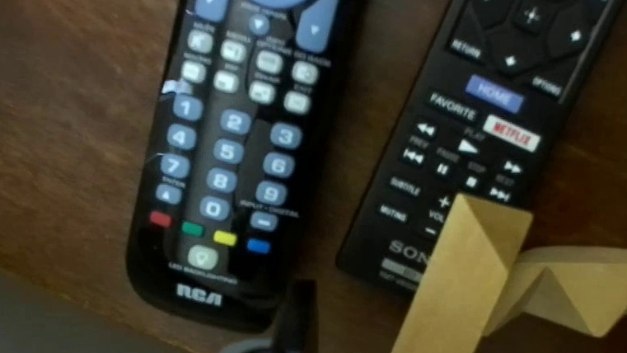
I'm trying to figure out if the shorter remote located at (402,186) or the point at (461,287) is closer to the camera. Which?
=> the point at (461,287)
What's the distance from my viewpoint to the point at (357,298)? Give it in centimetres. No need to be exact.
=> 20 cm
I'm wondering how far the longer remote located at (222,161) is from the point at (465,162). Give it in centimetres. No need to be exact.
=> 7 cm
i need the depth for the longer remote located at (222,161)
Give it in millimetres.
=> 173 mm
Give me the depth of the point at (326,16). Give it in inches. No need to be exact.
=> 7 in
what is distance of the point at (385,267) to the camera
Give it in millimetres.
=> 184 mm
